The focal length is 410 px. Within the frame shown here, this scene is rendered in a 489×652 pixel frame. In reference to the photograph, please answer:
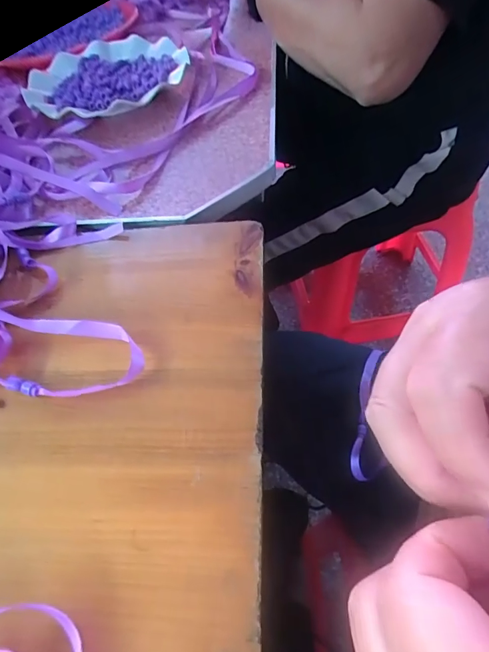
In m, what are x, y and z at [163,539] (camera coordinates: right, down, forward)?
(-0.037, 0.097, 0.185)

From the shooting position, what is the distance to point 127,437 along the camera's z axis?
8.47 inches

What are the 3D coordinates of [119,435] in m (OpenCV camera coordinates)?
(-0.066, 0.058, 0.216)

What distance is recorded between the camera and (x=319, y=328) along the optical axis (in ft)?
3.349

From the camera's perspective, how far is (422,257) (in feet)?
4.144

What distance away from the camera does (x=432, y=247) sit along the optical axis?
4.103 feet

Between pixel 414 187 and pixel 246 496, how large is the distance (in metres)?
0.579

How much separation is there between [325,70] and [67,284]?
0.370 metres

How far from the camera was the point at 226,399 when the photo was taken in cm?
22.4

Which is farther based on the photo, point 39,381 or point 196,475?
point 39,381

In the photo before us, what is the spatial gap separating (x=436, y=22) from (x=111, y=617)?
58.4cm

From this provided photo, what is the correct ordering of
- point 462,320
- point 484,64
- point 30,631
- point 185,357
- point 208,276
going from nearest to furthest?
1. point 462,320
2. point 30,631
3. point 185,357
4. point 208,276
5. point 484,64

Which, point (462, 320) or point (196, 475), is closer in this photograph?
point (462, 320)

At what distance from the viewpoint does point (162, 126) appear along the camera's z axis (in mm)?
431

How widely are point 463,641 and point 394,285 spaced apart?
4.060 ft

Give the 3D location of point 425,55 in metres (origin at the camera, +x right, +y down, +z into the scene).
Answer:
(0.201, -0.300, 0.452)

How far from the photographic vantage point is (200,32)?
1.867 ft

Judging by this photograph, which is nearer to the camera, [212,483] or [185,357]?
[212,483]

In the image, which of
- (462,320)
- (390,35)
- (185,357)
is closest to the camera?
(462,320)

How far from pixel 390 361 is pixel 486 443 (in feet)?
0.139

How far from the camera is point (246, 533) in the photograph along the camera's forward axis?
0.601ft

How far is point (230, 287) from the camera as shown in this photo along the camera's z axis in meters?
0.273

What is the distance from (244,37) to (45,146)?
13.59 inches
